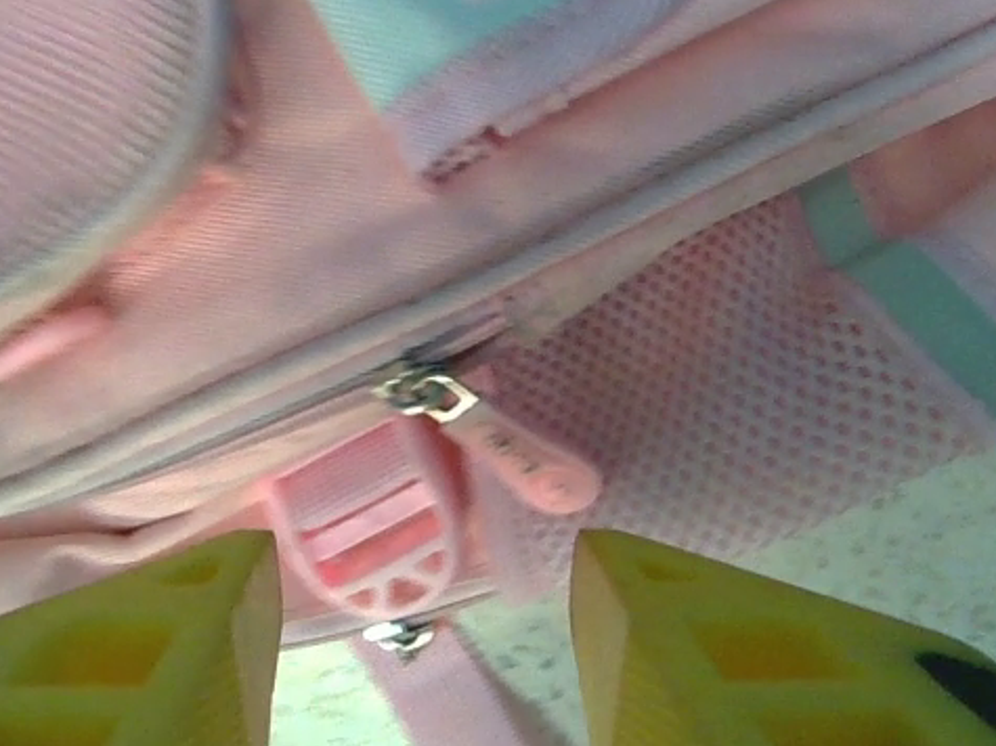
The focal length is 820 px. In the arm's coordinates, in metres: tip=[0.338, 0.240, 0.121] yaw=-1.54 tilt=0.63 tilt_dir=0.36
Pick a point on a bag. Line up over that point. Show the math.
Bag: pixel (426, 166)
Spot straight below the gripper: (492, 505)
Gap right in the image ≈ -0.004 m
Gap up in the image ≈ 0.053 m
Image right, in the arm's axes = (cos(yaw), sin(yaw)) = (cos(-1.54), sin(-1.54)) = (0.031, -1.000)
Image up, in the arm's axes = (-sin(yaw), cos(yaw)) = (1.000, 0.031)
Move = gap right * image right + gap up * image up = -0.004 * (0.031, -1.000) + 0.053 * (1.000, 0.031) = (0.053, 0.006) m
Target = tip + move = (0.338, 0.240) + (0.053, 0.006) = (0.391, 0.246) m
Length of the move = sqrt(0.053^2 + 0.006^2) = 0.053 m
Lined up before the move (within 0.02 m)? 0.053 >= 0.02, so no
